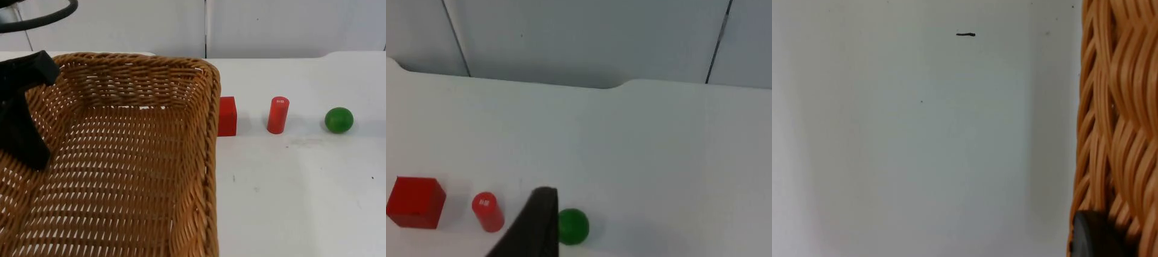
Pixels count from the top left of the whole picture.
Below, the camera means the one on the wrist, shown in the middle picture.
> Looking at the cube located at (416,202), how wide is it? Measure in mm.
The cube located at (416,202): about 68 mm.
